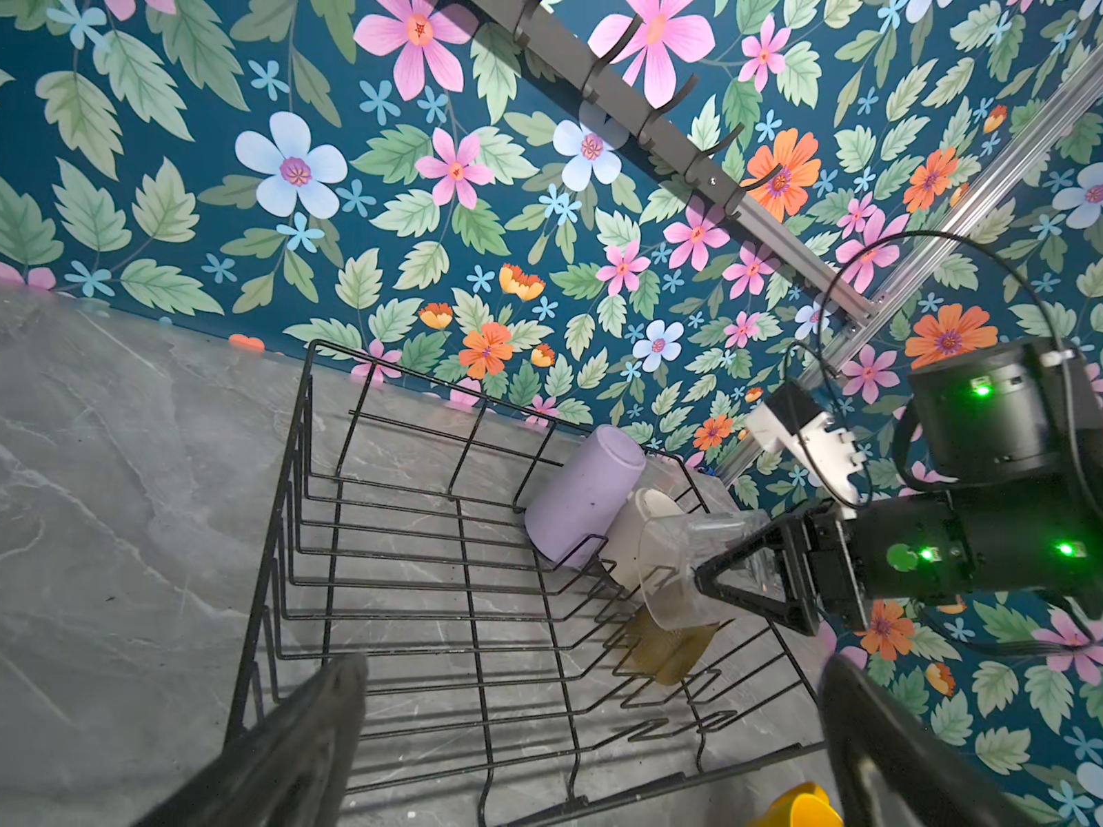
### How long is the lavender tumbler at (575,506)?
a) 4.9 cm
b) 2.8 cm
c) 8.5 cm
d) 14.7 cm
d)

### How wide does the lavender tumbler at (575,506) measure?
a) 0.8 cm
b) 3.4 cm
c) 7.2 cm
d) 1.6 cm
c)

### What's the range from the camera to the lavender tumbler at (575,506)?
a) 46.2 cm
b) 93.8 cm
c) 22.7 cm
a)

